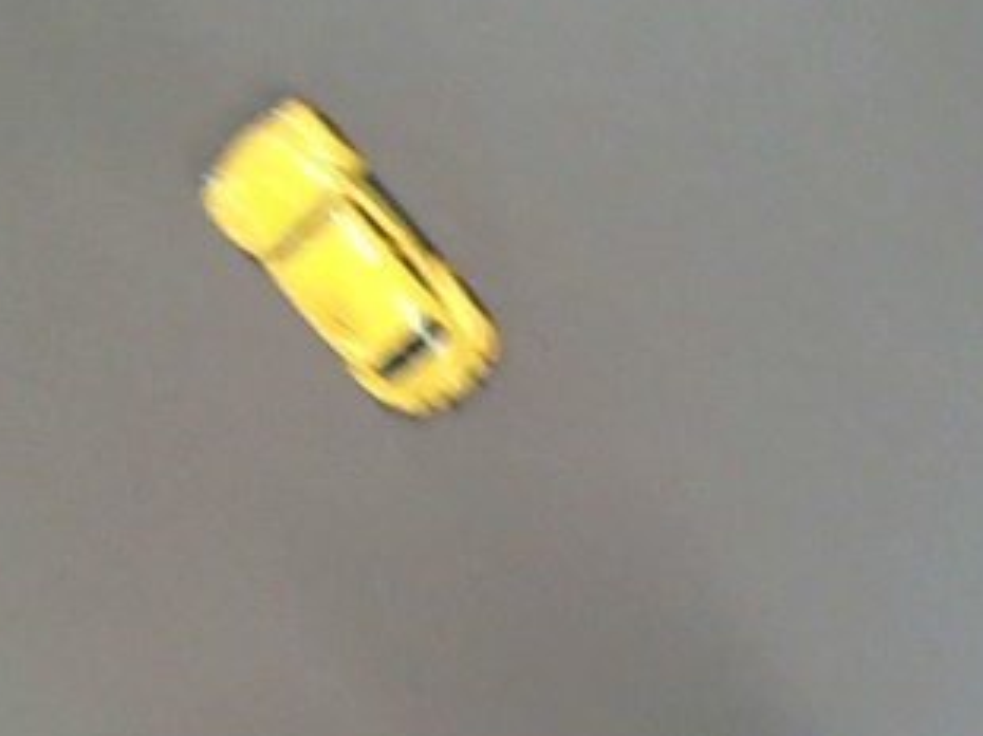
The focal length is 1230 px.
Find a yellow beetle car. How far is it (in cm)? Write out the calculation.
Pixel: (296, 198)
Endpoints: (239, 137), (470, 390)
Size in pixels = sqrt((470 - 239)^2 + (390 - 137)^2) = 343 px
Physical size ≈ 10.7 cm
Distance from the camera = focal length * physical size / size in pixels = 1230 * 10.7 / 343 = 38.4 cm
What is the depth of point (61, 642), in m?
0.473
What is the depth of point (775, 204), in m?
0.380
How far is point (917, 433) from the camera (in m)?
0.391
